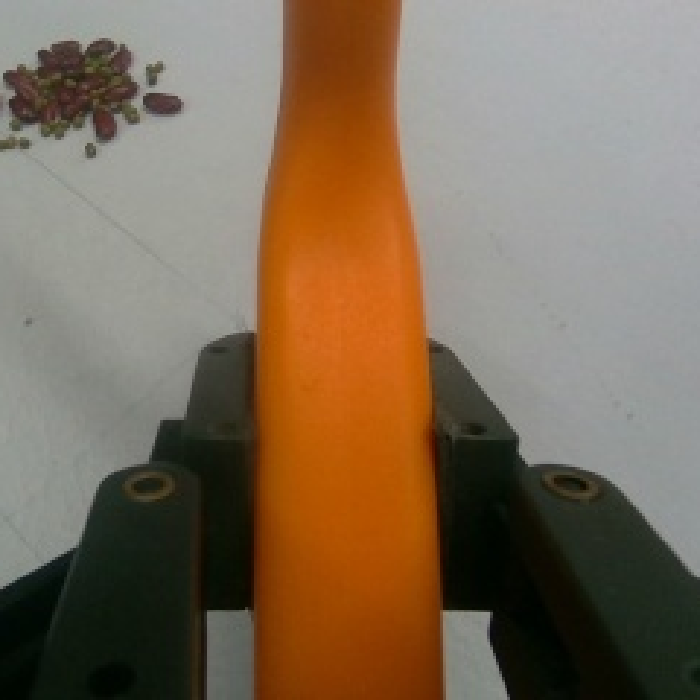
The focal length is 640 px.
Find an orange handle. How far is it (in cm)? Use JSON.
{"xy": [348, 567], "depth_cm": 7.3}
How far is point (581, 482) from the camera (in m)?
0.072
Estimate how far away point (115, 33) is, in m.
0.288
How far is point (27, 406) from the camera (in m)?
0.198
